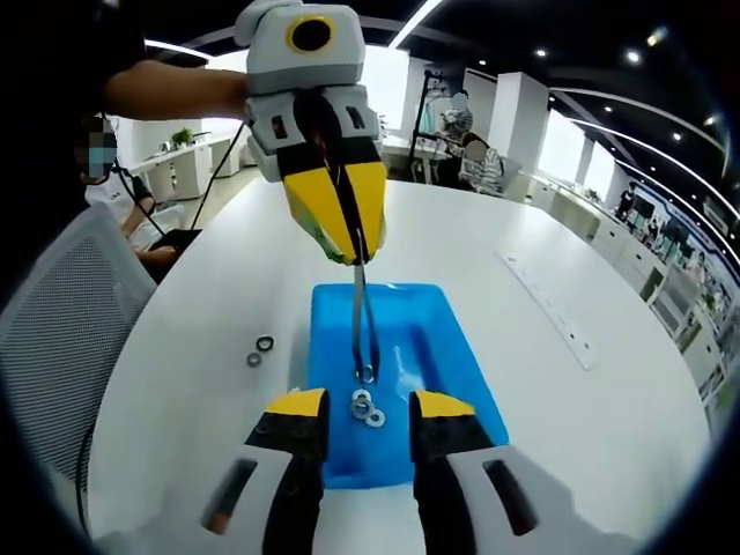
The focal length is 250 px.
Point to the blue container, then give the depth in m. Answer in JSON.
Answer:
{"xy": [399, 335], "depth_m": 0.247}

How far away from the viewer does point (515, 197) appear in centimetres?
316.4

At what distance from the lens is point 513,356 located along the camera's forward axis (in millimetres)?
238

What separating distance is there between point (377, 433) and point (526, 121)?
14.885ft

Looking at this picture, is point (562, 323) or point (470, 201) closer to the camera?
point (562, 323)

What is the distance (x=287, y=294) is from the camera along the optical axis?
0.280 metres

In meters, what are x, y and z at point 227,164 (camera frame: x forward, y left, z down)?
(3.189, 2.384, -1.950)

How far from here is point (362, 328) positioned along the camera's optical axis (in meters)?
0.248

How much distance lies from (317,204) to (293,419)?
3.49 inches

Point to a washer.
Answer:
[364, 372]

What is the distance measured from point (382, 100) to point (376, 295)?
428.9cm

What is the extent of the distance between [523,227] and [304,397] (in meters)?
0.739

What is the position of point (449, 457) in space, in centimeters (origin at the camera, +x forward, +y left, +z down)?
(5.9, -2.4, 5.4)

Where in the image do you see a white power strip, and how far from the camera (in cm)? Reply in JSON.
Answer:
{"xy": [549, 305], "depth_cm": 32.1}

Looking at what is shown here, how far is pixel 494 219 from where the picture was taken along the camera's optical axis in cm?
61.0

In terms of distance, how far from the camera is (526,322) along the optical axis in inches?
11.29

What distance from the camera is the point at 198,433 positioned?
0.133 metres

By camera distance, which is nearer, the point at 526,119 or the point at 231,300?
the point at 231,300

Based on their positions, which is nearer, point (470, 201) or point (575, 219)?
point (470, 201)

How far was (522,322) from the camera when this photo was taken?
28.7cm
